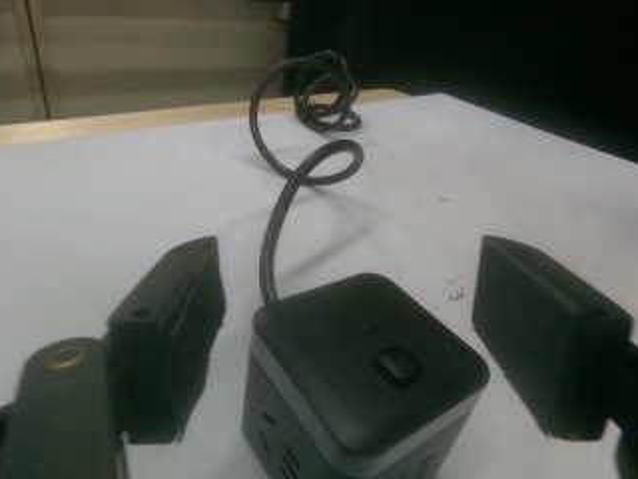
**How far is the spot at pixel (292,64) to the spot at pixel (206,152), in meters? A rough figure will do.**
about 0.11 metres

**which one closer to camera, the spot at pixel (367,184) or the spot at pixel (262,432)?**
the spot at pixel (262,432)

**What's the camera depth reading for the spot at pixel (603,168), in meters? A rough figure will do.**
about 0.51 metres

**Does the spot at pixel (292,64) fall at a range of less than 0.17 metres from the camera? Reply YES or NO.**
NO

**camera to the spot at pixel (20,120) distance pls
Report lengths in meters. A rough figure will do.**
about 1.29 metres

